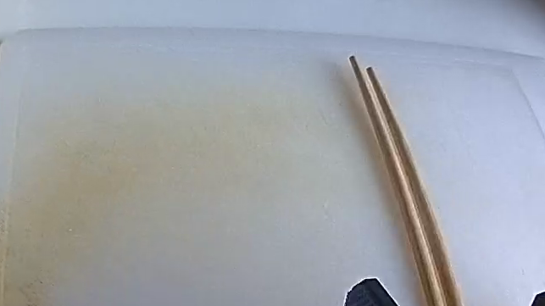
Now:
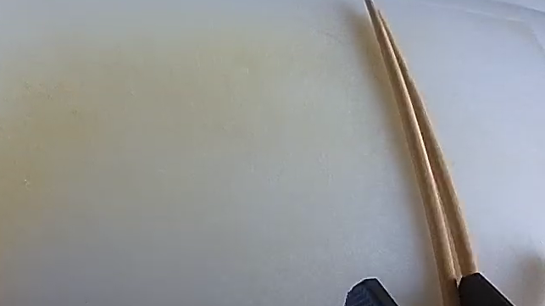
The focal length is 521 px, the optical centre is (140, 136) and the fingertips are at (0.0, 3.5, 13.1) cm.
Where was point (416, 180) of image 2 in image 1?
[403, 223]
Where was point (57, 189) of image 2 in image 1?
[97, 236]
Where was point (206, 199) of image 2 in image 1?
[225, 241]
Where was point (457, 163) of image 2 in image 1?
[441, 205]
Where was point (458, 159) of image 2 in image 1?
[443, 202]
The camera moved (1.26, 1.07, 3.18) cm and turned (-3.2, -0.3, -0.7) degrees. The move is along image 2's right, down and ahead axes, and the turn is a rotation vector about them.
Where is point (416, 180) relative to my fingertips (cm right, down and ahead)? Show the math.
In image 1: (403, 223)
Lens distortion: too large to triangulate
Estimated depth ≈ 19.5 cm
Right of the camera ≈ 11.5 cm
Down from the camera ≈ 1.8 cm
From the fingertips = (right, down, depth) - fingertips = (11.5, 1.8, 19.5) - (0.0, 3.5, 13.1) = (11.5, -1.7, 6.4) cm
Would closing now pinch that exact spot? no
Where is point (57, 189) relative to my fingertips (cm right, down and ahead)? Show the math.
In image 1: (97, 236)
Lens distortion: small
With the camera's turn undone = (97, 236) rotated by (3.2, 0.3, 0.7) degrees = (99, 206)
Disparity in x = 99 - 57 = 42 px
Pixels from centre = 99 - 140 = -41 px
Depth = (focal length * move right - pixels from centre * move ahead) / disparity = (521 * 1.26 - (-41) * 3.18) / 42 = (656.46 - (-130.38)) / 42 = 786.84 / 42 = 18.7 cm
Right of the camera = (x - centre x) * depth / focal length = (57 - 140) * 18.7 / 521 = -3.0 cm
Down from the camera = (y - centre y) * depth / focal length = (189 - 136) * 18.7 / 521 = 1.9 cm
From the fingertips = (right, down, depth) - fingertips = (-3.0, 1.9, 18.7) - (0.0, 3.5, 13.1) = (-3.0, -1.6, 5.6) cm
Would closing now pinch that exact spot? no
